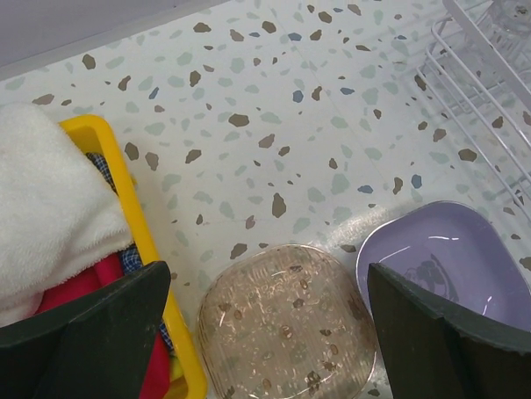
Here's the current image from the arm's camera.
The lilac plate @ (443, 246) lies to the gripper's right.
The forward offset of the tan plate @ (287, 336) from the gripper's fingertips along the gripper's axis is 4.1 centimetres.
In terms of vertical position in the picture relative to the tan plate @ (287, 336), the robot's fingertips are further up.
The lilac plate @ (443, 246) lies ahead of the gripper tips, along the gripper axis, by 11.9 centimetres.
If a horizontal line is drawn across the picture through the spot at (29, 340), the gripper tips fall above it.
